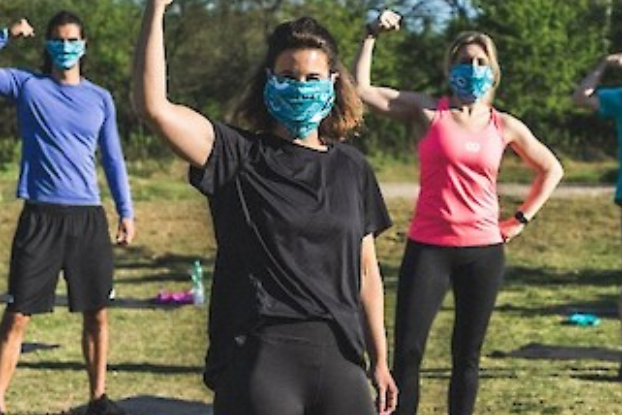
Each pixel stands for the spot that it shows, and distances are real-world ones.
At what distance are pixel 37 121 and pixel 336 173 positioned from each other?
4038mm

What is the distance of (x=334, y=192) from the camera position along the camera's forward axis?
4.11 m

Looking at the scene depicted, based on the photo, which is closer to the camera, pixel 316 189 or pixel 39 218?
pixel 316 189

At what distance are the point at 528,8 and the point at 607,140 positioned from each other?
6060mm

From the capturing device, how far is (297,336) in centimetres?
395

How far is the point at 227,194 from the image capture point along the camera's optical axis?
3.98 meters

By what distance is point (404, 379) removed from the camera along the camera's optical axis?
6606mm

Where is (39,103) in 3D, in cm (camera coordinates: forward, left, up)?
(780, 149, 57)

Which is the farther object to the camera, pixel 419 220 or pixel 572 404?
pixel 572 404

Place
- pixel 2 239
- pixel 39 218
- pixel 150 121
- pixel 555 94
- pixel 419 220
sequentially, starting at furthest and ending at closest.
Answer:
pixel 555 94
pixel 2 239
pixel 39 218
pixel 419 220
pixel 150 121

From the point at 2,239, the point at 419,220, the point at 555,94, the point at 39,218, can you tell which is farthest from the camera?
the point at 555,94

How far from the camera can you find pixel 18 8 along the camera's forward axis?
44790 millimetres

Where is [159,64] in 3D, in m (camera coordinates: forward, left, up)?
(3.84, 0.41, 0.39)

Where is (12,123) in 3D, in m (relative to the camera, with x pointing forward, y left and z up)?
(38.13, 7.97, 2.28)

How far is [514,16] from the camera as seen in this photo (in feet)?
119

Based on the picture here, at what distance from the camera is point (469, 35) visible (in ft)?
22.0

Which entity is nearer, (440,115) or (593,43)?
(440,115)

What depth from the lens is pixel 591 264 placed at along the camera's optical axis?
56.2ft

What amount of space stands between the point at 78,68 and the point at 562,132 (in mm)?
33008

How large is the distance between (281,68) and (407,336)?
269 cm

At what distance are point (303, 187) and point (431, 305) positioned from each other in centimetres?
262

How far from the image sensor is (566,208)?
20.8m

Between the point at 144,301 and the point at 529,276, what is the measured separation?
464cm
